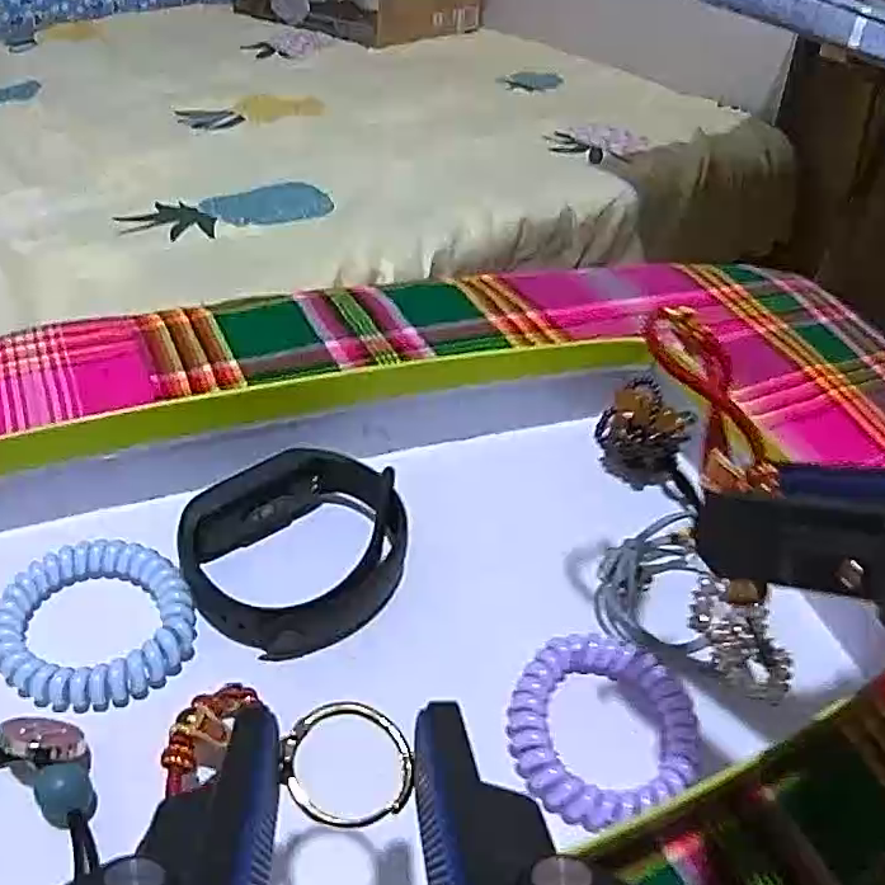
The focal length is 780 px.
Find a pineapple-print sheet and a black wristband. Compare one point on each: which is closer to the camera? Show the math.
Pineapple-print sheet: pixel (123, 131), depth ≈ 73.7 cm
Black wristband: pixel (243, 509), depth ≈ 21.7 cm
Compare the depths: 21.7 < 73.7
Closer to the camera: black wristband
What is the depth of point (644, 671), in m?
0.196
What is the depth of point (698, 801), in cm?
15.8
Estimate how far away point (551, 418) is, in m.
0.274
